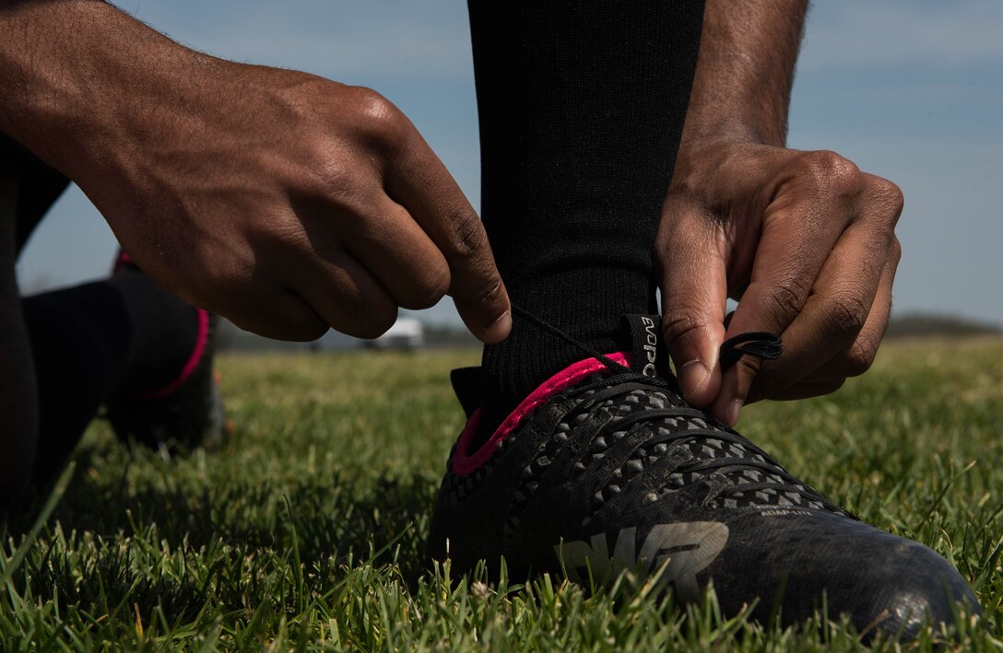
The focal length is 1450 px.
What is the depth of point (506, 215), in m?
0.753
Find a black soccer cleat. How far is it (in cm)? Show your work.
Location: (671, 505)
Endpoints: (458, 441), (976, 600)
Span in the image = √((976 - 458)² + (600 - 441)²) = 542 px
Physical span ≈ 25.0 cm
Distance = focal length × physical span / span in the image = 1450 × 25.0 / 542 = 66.9 cm
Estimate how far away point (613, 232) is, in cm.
74.3
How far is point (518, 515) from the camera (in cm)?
69.8
